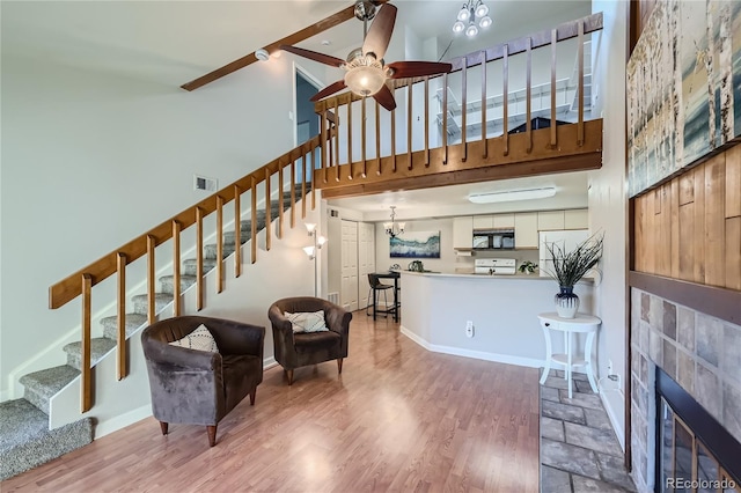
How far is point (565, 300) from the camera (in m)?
2.895
